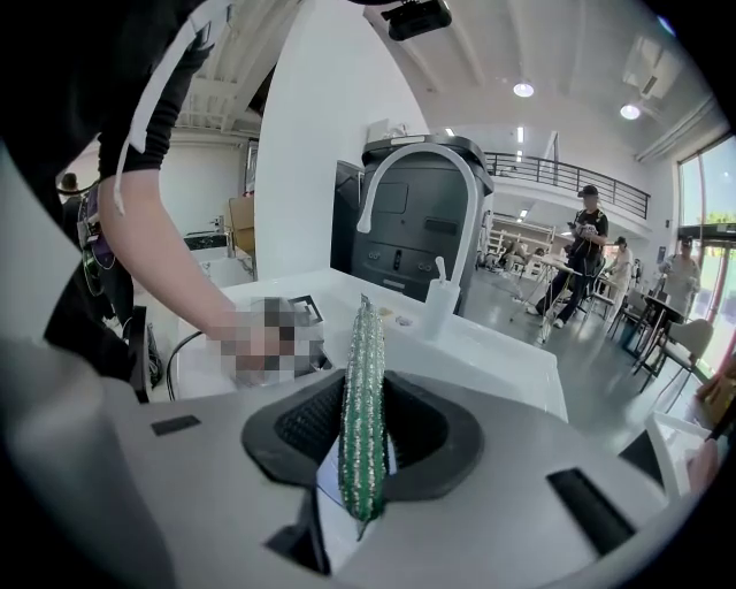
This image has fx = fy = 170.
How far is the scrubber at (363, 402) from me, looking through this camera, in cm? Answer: 7.8 cm.
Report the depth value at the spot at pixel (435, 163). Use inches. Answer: 20.8 in.
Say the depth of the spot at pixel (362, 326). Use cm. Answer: 11.5 cm.
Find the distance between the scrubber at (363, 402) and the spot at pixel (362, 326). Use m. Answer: 0.049 m.
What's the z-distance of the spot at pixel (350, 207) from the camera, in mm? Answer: 1013 mm.
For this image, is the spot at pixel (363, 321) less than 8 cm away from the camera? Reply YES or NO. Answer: NO.
